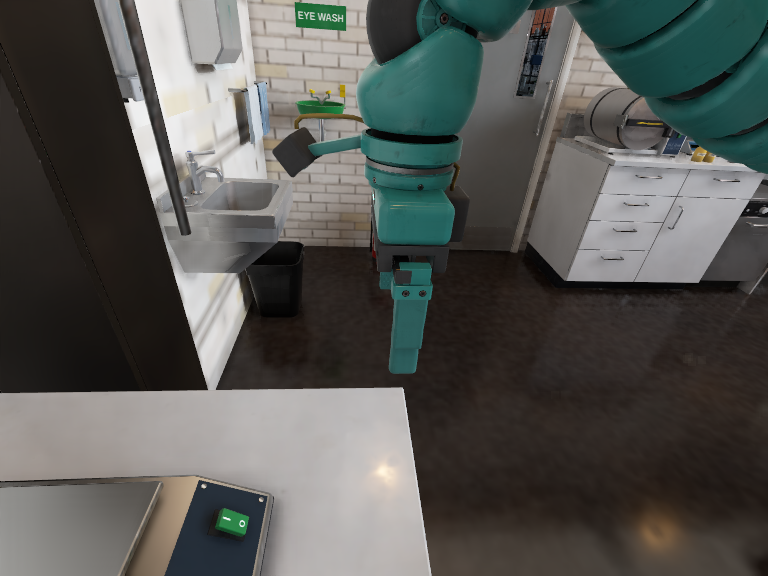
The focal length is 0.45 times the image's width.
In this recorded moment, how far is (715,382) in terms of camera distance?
189.8 cm

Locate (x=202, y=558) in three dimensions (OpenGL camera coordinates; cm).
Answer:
(-15.5, -23.1, -30.9)

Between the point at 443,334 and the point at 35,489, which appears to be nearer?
the point at 35,489

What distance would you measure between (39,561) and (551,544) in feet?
4.591

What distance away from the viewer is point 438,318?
2.225 metres

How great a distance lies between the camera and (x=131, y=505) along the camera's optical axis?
31.3 cm

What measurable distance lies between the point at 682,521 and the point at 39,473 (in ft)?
5.954

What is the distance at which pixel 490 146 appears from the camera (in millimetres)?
2600

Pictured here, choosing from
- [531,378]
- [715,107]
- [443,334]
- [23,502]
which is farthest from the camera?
[443,334]

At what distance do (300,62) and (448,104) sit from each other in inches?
98.62

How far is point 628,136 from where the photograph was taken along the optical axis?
209.4 centimetres

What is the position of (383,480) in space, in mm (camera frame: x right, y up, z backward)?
(-1, -224, -421)

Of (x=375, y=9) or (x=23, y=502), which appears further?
(x=23, y=502)

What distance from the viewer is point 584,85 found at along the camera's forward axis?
2455 millimetres

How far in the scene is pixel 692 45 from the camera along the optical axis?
22.6cm

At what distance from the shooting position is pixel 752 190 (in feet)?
7.296

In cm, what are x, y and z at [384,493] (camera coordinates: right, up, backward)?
(0.1, -23.2, -40.9)

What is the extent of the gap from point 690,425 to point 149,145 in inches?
95.59

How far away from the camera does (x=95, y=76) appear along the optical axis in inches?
21.03

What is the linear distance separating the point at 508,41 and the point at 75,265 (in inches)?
102.71

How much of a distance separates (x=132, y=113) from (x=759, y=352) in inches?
127.54

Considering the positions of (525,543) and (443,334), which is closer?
(525,543)

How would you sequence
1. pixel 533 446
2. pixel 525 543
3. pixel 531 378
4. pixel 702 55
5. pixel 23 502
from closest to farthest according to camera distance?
pixel 702 55 → pixel 23 502 → pixel 525 543 → pixel 533 446 → pixel 531 378
